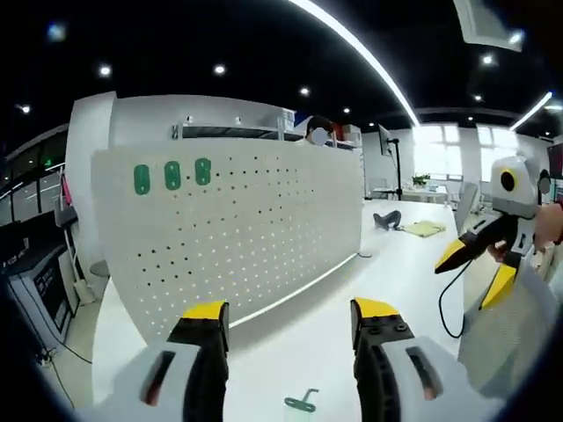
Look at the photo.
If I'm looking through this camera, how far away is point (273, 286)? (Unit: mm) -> Around 399 mm.
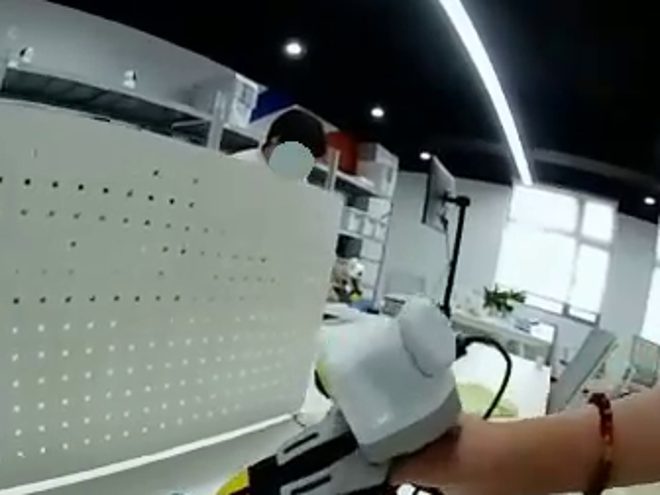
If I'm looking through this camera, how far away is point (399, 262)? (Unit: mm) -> Around 5687 mm.
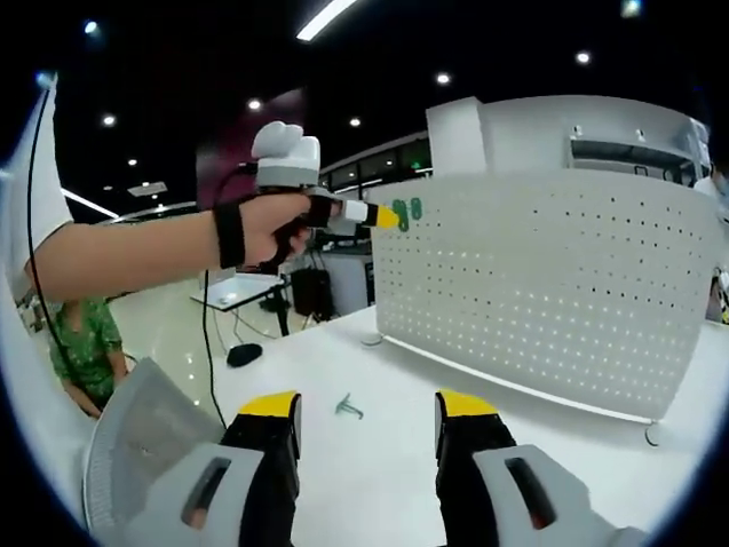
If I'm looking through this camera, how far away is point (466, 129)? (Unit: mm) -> Around 2234 mm.
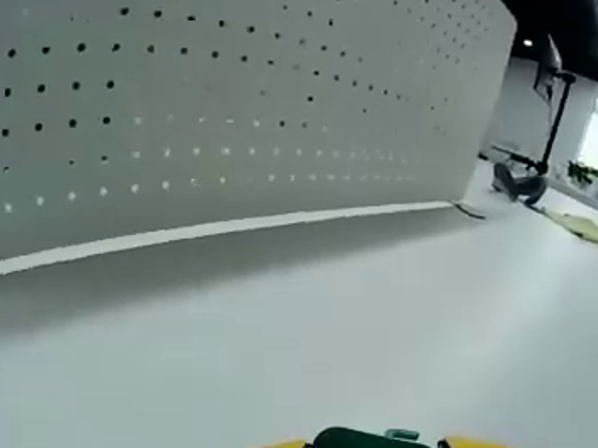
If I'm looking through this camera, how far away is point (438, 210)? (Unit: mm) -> Around 547 mm.
